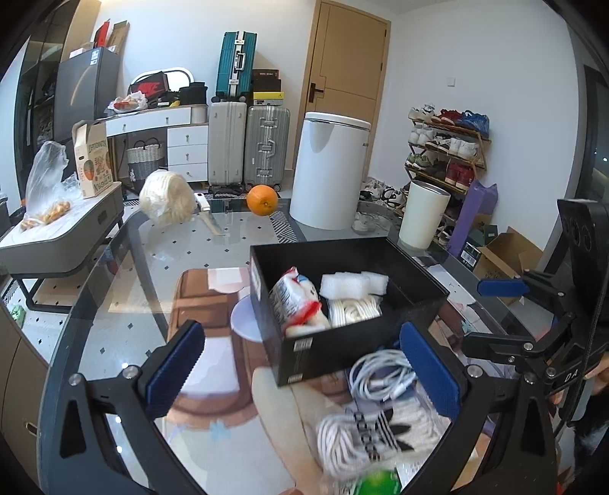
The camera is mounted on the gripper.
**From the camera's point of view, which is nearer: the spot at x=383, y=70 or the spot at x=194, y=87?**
The spot at x=194, y=87, by the look of it.

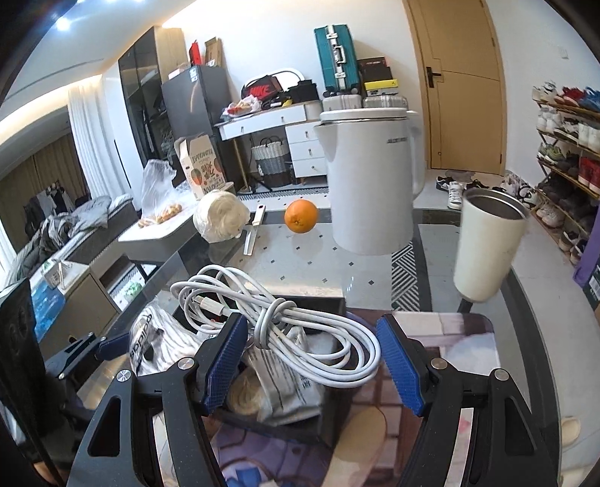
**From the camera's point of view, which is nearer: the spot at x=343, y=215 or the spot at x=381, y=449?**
The spot at x=381, y=449, by the look of it.

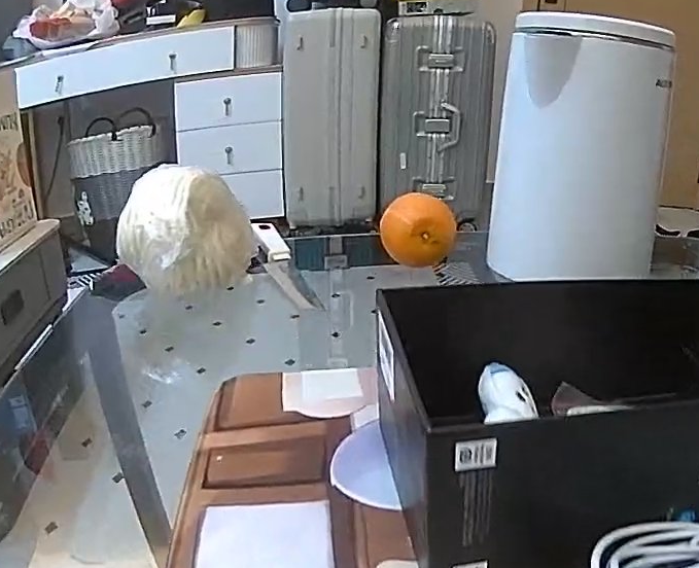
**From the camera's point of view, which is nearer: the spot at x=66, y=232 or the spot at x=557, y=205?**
The spot at x=557, y=205, by the look of it.

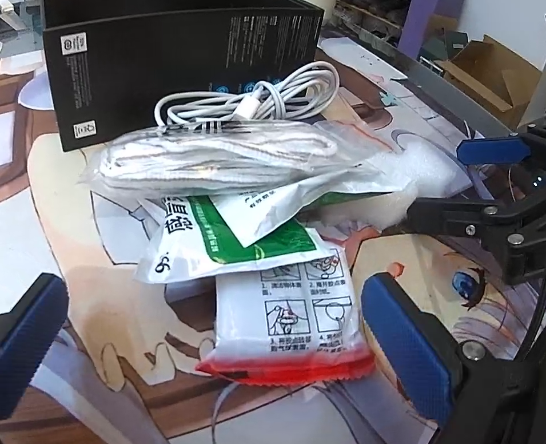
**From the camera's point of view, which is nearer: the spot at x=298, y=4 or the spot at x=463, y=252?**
The spot at x=463, y=252, by the look of it.

